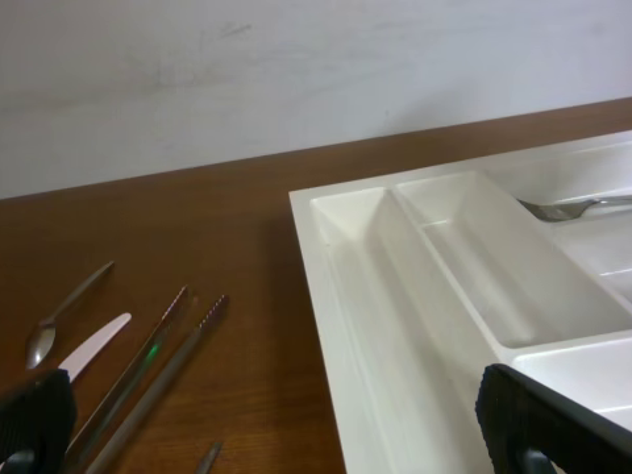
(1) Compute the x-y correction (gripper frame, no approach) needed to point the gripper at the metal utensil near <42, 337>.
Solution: To line the gripper up with the metal utensil near <42, 337> in its own frame, it should move 20.0 centimetres to the left and 16.1 centimetres down.
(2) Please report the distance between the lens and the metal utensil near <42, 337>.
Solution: From where the picture was taken, the metal utensil near <42, 337> is about 35.9 centimetres away.
